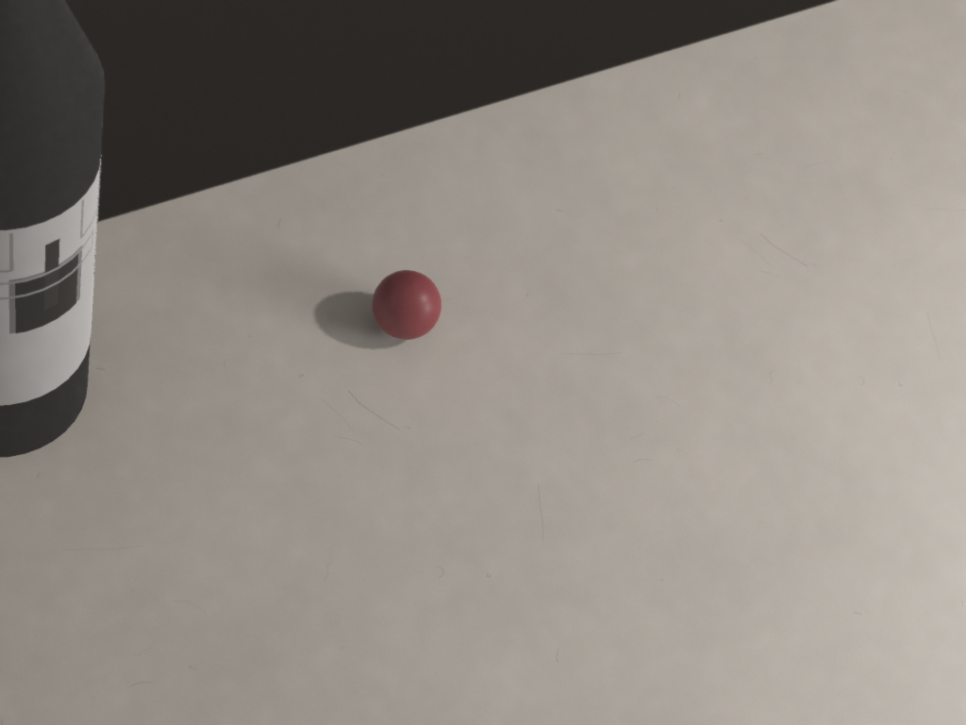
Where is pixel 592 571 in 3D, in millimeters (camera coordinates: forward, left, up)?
(711, -48, -92)

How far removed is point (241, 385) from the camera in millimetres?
725

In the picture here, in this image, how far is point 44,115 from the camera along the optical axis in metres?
0.53

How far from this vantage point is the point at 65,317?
2.043ft

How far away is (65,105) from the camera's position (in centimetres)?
53.5

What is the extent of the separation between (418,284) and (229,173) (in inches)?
24.36

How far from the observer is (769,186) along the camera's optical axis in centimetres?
87.4

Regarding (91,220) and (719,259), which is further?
(719,259)

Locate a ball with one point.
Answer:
(407, 305)

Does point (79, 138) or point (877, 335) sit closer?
point (79, 138)

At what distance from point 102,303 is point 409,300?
13.9 centimetres

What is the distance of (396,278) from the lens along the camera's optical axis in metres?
0.74

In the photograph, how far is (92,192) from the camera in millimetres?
584

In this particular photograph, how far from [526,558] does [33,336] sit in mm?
231

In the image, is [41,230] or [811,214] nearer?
[41,230]

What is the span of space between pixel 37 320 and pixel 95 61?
108 mm

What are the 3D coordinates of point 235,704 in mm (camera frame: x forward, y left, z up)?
(639, 97, -135)

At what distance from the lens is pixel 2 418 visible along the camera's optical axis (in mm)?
654
